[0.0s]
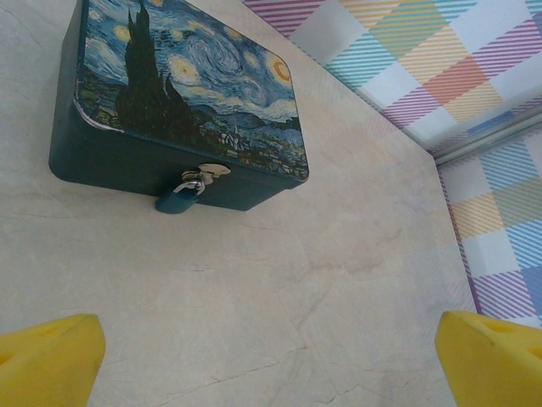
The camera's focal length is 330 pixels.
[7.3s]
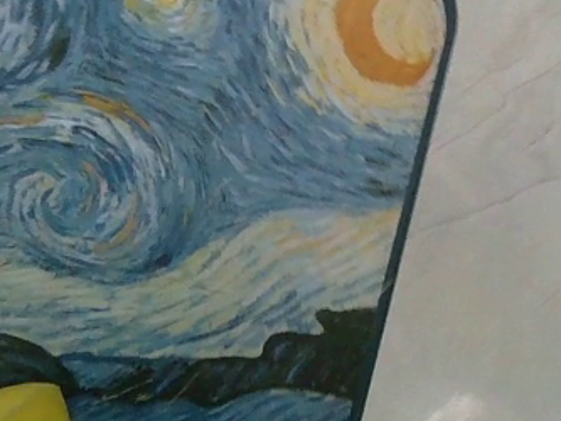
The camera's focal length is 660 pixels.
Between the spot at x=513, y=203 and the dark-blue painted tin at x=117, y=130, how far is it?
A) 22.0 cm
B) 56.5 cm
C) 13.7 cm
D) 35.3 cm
C
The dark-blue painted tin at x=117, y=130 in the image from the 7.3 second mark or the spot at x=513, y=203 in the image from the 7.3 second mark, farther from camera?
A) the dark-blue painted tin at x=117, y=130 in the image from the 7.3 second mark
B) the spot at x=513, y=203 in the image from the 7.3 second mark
B
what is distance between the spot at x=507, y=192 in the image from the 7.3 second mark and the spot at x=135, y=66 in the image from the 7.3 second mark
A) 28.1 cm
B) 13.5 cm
B
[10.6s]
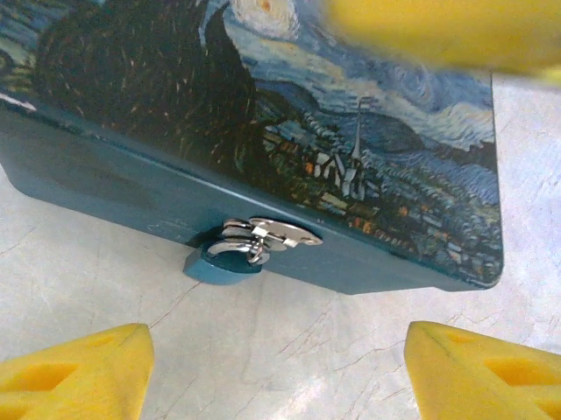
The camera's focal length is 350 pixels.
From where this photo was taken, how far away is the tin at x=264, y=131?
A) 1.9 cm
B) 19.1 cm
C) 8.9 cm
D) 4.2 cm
C
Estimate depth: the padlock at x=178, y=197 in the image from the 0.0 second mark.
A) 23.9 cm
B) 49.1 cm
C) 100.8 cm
A
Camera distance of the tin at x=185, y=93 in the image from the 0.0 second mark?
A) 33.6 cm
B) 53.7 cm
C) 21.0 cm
C
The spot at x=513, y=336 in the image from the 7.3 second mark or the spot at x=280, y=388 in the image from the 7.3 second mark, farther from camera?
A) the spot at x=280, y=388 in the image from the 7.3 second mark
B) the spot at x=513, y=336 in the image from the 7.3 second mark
B
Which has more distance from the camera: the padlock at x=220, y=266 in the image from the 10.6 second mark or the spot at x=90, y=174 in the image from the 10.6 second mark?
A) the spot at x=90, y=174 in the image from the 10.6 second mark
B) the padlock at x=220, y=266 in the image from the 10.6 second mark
B
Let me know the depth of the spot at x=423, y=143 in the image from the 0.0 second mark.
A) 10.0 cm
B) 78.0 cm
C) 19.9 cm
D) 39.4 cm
B
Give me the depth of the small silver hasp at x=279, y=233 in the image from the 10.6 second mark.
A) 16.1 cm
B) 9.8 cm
B
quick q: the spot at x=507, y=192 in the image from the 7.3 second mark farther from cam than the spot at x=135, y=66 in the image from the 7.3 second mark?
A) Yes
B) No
A
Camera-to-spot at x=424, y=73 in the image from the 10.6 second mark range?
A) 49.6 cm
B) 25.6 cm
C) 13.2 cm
C
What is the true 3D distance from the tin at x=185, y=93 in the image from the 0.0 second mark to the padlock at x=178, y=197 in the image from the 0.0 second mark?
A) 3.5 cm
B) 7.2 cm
B
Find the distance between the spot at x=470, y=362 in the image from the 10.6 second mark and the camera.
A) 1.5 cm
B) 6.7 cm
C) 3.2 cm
B
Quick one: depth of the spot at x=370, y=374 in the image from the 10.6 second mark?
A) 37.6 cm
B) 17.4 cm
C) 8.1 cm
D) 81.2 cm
B
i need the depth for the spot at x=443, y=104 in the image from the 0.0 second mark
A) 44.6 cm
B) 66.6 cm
B
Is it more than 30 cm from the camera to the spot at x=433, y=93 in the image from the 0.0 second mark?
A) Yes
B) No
A
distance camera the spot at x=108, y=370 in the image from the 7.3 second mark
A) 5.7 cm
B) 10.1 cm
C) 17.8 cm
B
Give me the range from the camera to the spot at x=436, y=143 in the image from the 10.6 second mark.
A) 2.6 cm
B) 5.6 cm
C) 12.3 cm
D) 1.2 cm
C
